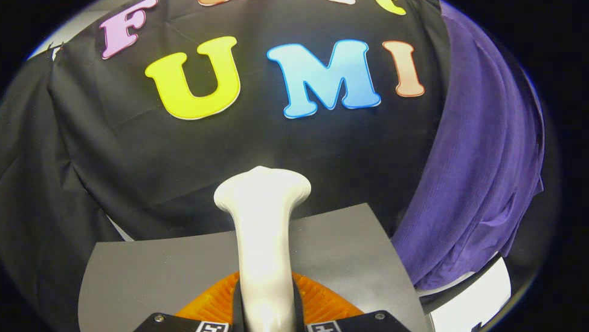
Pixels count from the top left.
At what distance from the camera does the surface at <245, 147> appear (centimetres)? 66.9 cm
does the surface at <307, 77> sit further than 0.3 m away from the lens yes
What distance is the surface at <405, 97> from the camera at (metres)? 0.686 m
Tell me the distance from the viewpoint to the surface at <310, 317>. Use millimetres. 70 mm
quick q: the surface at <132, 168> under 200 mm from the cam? no
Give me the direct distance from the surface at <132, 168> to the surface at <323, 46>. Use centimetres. 80.8 cm
